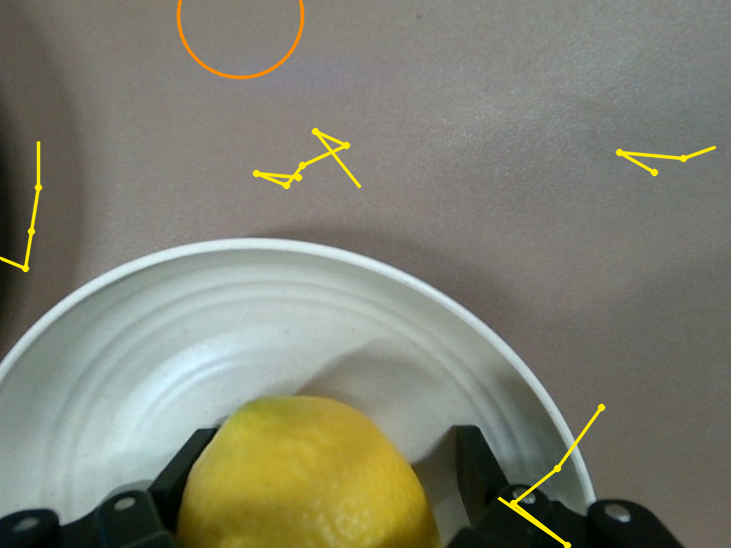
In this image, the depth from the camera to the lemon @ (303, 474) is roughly 3.7 inches.
